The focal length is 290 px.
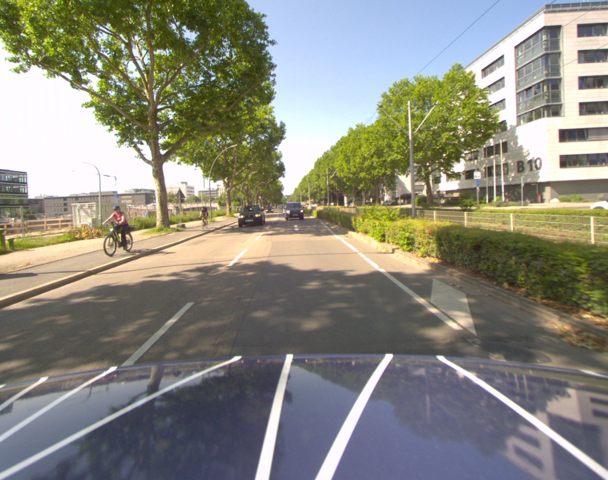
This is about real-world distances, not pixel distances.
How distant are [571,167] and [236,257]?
47079 millimetres

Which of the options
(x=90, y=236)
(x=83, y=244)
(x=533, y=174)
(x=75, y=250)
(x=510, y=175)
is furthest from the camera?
(x=510, y=175)

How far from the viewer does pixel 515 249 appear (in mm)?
5088

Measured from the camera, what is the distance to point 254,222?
2286 cm

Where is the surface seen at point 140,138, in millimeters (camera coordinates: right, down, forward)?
(-11855, -7256, 19911)

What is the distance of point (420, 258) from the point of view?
26.3 ft

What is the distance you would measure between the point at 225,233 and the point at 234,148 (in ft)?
72.4

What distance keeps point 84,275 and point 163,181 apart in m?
12.4

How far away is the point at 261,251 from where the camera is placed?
35.8ft

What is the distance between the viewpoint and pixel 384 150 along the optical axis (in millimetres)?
41302

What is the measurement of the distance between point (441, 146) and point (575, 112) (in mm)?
16584

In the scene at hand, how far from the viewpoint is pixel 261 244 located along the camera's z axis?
509 inches

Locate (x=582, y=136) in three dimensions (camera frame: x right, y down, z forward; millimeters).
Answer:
(35553, -13439, 38299)

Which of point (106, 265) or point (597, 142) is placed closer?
point (106, 265)

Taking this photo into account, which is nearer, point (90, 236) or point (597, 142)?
point (90, 236)

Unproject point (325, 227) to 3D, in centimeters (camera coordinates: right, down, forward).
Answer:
(140, -94, 2034)

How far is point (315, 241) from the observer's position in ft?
44.2

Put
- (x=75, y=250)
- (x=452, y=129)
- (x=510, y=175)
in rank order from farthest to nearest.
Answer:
1. (x=510, y=175)
2. (x=452, y=129)
3. (x=75, y=250)

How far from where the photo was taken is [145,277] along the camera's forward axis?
7.57 meters

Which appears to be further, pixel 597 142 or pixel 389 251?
pixel 597 142

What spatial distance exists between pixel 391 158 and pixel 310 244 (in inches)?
1516

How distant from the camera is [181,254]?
11.3m

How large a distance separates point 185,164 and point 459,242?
44794 millimetres
